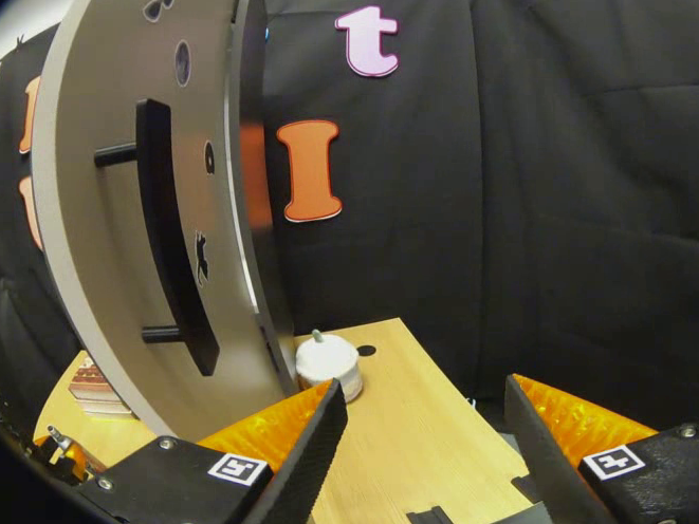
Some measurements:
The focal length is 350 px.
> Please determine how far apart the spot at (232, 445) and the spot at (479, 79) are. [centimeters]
50.4
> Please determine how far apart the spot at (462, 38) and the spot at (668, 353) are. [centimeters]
51.9
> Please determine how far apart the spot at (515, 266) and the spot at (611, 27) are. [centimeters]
37.0
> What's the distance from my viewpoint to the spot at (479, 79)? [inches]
14.9
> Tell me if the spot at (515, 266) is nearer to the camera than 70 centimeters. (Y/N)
Y
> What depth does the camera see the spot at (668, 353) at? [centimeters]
21.8
